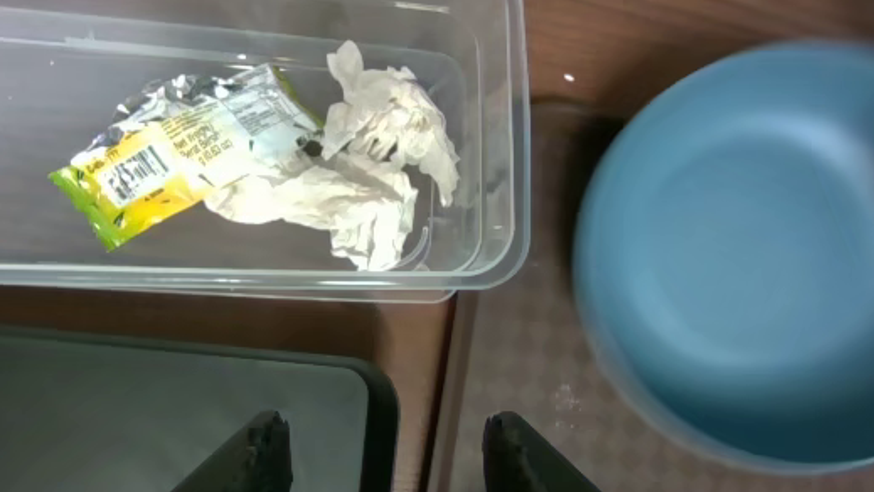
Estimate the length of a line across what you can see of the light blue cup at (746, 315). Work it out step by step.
Actual size ≈ 20.9 cm
Opposite edges: (746, 53), (746, 464)
Size in the image = 464 - 53 = 411 px
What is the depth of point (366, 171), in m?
0.268
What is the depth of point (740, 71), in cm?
28.3
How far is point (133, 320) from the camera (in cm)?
28.1
